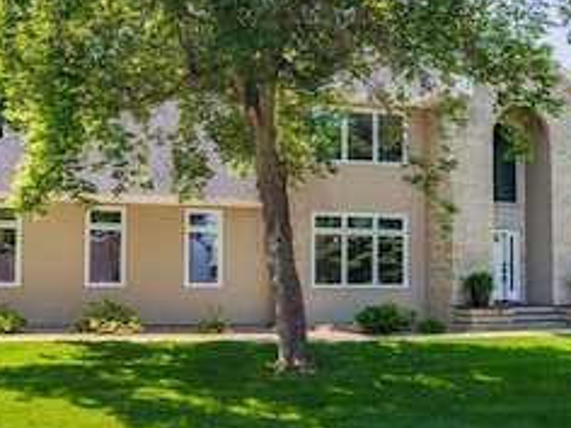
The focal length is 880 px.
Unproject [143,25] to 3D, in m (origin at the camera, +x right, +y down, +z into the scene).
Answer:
(-2.22, -2.96, 13.79)

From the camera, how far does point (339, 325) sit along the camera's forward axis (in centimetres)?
2307

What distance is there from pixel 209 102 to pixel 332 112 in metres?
2.52

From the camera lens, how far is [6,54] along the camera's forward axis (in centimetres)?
1322

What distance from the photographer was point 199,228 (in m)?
23.0

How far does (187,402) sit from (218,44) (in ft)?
15.7

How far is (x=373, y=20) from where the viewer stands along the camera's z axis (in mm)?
12947

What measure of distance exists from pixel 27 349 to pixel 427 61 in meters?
9.08

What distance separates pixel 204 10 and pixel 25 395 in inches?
230

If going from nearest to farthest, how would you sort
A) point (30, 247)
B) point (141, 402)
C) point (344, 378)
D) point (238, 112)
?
point (141, 402)
point (344, 378)
point (238, 112)
point (30, 247)

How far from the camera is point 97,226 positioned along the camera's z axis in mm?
22116

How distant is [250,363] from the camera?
15.0 meters

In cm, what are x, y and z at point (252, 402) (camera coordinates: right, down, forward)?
(-42, 246, 1142)

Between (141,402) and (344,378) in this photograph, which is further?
(344,378)

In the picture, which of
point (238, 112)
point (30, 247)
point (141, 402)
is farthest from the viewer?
point (30, 247)

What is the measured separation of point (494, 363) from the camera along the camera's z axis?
15.3m

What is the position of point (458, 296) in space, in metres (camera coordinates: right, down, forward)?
(4.62, 2.20, 23.32)

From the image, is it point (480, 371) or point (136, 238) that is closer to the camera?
point (480, 371)

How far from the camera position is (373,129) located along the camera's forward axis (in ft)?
78.4

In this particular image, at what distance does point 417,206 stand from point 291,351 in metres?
10.7

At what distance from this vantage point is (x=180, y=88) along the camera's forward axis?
47.5ft

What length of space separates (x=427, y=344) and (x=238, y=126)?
593 centimetres
